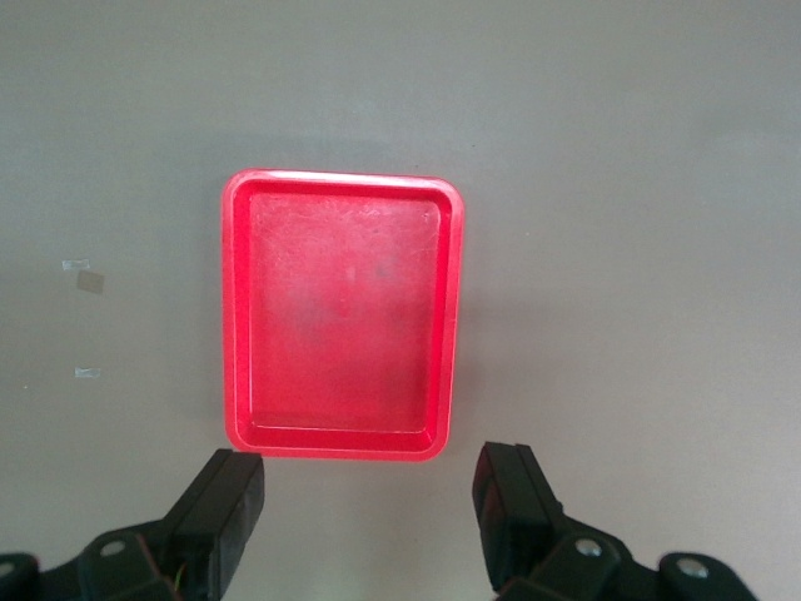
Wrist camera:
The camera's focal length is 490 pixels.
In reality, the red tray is 26.5 centimeters wide.
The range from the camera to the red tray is 56.8 centimeters.
